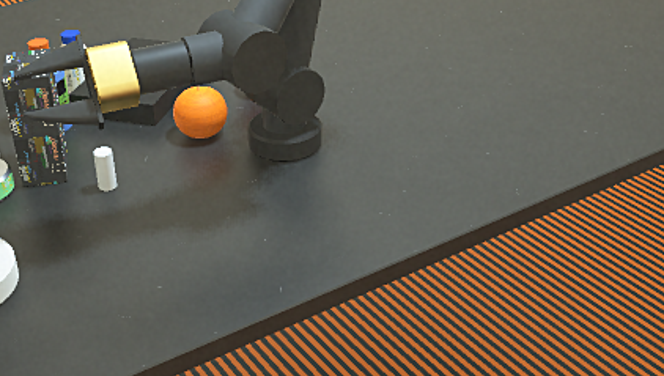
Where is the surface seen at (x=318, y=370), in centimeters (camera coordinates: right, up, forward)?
(-3.2, -41.6, 220.8)

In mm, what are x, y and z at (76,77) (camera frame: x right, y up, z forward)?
(-411, 178, 1522)

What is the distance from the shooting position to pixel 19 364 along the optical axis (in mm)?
1013

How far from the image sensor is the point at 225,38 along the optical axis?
3.828ft

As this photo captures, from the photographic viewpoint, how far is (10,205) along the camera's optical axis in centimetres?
127.9

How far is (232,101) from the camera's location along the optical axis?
1.53 m

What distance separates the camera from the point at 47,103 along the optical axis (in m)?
1.26

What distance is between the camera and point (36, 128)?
1.27 metres

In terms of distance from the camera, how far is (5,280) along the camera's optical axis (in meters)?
1.09

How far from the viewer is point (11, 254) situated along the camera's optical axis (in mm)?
1127

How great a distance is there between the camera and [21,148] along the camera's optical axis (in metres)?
1.28

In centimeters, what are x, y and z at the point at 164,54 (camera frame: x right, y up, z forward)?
(-20.2, 16.1, 114.7)
